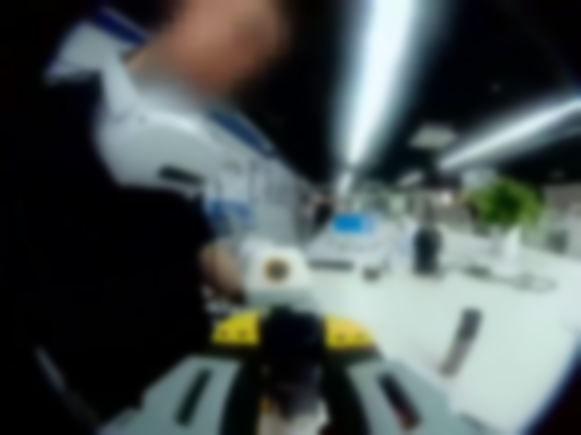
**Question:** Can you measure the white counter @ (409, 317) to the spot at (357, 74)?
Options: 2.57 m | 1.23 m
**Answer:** 2.57 m

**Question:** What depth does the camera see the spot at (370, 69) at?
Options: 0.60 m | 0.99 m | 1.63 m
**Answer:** 1.63 m

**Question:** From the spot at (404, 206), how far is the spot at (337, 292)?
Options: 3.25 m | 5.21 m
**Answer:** 5.21 m

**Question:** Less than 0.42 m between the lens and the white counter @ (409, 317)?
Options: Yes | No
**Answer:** Yes

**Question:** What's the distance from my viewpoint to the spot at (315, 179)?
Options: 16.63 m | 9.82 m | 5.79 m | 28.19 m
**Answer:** 5.79 m

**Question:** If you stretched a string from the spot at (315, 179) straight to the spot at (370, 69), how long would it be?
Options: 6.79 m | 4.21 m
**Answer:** 4.21 m

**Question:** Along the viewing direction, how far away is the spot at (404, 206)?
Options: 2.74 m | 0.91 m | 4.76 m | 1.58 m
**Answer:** 4.76 m

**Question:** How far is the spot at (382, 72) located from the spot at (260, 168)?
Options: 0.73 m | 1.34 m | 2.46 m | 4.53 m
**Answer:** 2.46 m

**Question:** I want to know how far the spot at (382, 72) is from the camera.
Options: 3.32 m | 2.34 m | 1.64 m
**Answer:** 1.64 m

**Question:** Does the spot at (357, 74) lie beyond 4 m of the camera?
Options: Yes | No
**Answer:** No

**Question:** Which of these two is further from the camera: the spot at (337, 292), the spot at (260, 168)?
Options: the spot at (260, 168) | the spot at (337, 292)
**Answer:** the spot at (260, 168)

